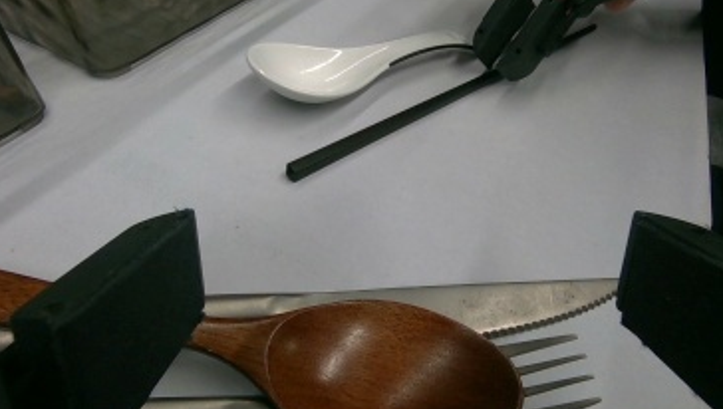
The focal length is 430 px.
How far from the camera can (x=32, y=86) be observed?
171 millimetres

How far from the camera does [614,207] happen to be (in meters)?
0.182

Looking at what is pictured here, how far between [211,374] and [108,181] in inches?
3.39

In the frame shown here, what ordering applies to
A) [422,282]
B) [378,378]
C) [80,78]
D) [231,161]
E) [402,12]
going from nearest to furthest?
[378,378], [422,282], [231,161], [80,78], [402,12]

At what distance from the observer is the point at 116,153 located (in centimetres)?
16.9

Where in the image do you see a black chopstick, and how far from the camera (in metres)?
(388, 128), 0.194 metres

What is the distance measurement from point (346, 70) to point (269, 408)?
0.147 metres

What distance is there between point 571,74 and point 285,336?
0.724 ft

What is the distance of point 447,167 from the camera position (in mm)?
185

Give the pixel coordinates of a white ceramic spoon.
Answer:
[328, 64]

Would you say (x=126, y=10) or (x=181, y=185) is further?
(x=126, y=10)

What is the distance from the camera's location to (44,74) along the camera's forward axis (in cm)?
19.3

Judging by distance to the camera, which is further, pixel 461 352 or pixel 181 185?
pixel 181 185

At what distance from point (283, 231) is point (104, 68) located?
118mm

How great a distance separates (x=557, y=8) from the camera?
7.77 inches

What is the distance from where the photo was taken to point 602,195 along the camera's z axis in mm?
185

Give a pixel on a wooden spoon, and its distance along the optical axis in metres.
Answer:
[388,370], 0.114 metres

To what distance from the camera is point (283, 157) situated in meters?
0.178

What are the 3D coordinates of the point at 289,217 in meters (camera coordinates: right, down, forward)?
(-0.026, 0.005, 0.159)

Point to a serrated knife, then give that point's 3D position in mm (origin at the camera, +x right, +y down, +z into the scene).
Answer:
[507, 302], at (49, 33, 144)

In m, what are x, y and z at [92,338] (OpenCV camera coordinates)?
(-0.037, 0.018, 0.060)

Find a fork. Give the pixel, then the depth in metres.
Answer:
(537, 388), 0.128 metres
